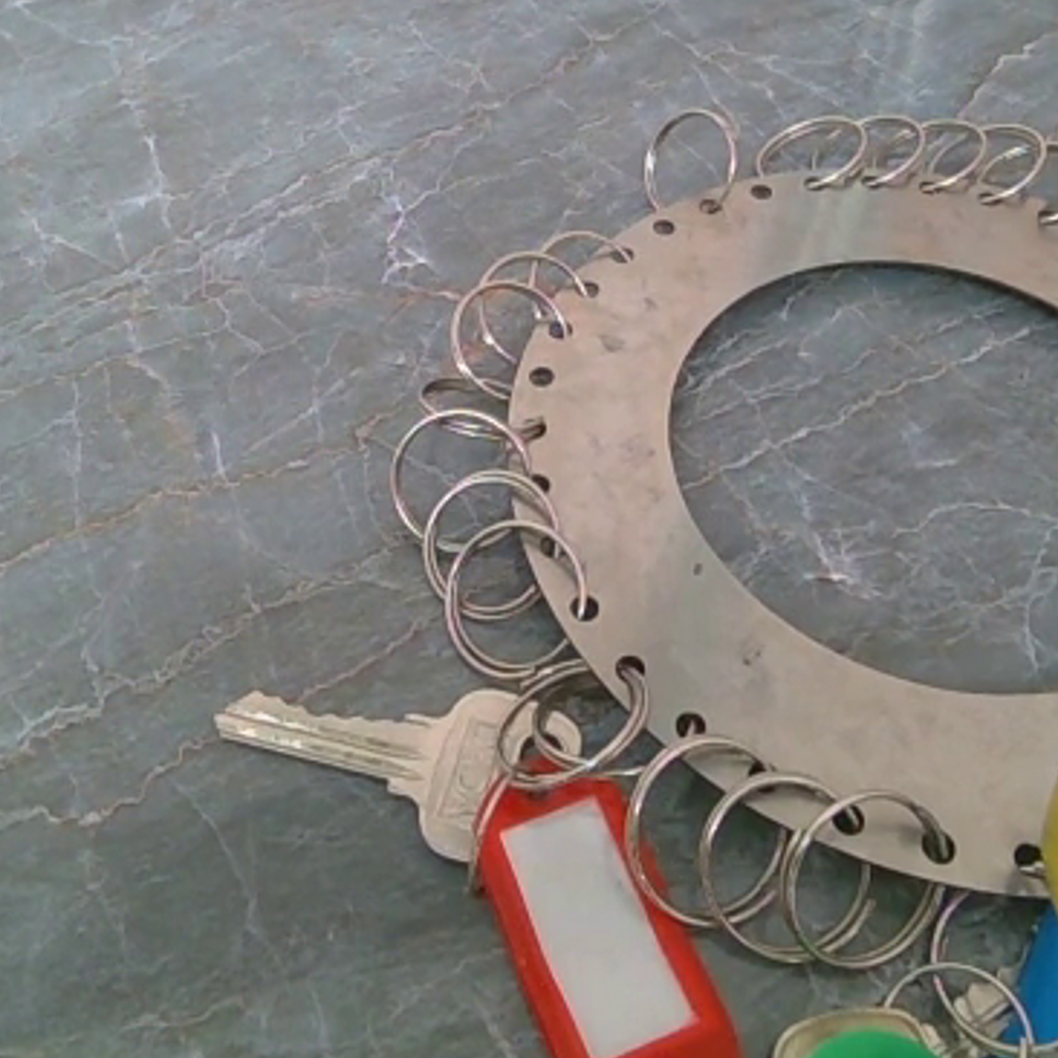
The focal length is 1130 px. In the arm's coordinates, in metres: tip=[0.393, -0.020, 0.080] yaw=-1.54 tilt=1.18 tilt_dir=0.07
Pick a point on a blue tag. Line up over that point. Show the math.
Blue tag: pixel (1042, 992)
Spot straight below the gripper: (526, 983)
Offset right in the image: about 0.064 m
Offset up in the image: about -0.002 m
Image right, in the arm's axes = (cos(yaw), sin(yaw)) = (cos(-1.54), sin(-1.54)) = (0.031, -1.000)
Image up, in the arm's axes = (-sin(yaw), cos(yaw)) = (1.000, 0.031)
Move = offset right * image right + offset up * image up = 0.064 * (0.031, -1.000) + (-0.002) * (1.000, 0.031) = (0.000, -0.064) m
Target = tip + move = (0.393, -0.020) + (0.000, -0.064) = (0.393, -0.084) m
Length of the move = sqrt(0.000^2 + (-0.064)^2) = 0.064 m
Already lined up (within 0.02 m)? 0.064 >= 0.02, so no
